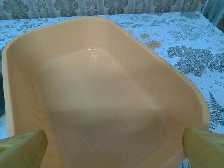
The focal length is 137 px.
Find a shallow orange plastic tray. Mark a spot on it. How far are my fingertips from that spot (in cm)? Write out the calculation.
Where the fingertips would meet: pixel (114, 135), depth ≈ 9.3 cm
Shallow orange plastic tray: pixel (105, 105), depth ≈ 19.2 cm
Ahead = object depth − fingertip depth = 19.2 − 9.3 = 9.9 cm
Right of the fingertips ≈ -1.2 cm
Down from the fingertips ≈ -0.6 cm
Total distance = √(ahead² + right² + down²) = √(9.9² + (-1.2)² + (-0.6)²) = 10.0 cm
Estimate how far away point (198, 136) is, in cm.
7.8
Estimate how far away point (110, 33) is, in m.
0.234
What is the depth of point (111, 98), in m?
0.199
